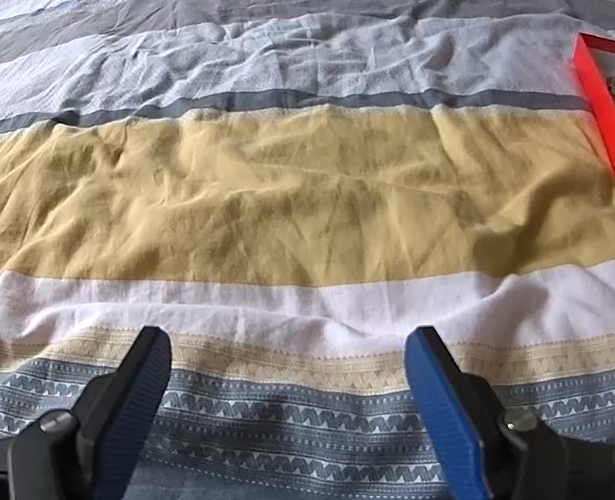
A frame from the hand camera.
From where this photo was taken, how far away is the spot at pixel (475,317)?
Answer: 0.205 meters
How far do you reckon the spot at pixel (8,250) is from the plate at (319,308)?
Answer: This photo doesn't show any plate.
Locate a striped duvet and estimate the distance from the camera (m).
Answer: (224,192), 0.276 meters
